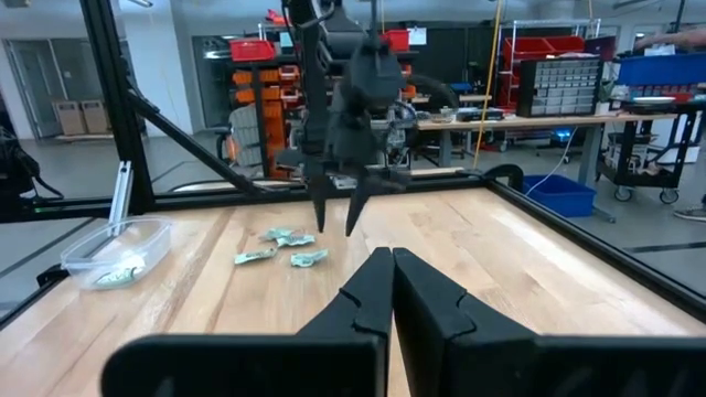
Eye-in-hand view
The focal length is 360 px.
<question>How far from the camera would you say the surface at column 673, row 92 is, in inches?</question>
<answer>Maybe 98.8 inches.</answer>
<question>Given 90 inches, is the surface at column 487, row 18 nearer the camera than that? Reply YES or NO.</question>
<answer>NO</answer>
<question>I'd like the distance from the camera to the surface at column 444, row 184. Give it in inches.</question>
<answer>30.2 inches from the camera.</answer>
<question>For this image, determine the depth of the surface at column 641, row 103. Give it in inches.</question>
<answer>Estimated at 96.6 inches.</answer>
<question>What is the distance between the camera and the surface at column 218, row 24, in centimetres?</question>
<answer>That's 452.0 centimetres.</answer>
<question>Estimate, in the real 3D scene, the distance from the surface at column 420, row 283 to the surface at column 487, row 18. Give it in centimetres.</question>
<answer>My estimate is 469.7 centimetres.</answer>
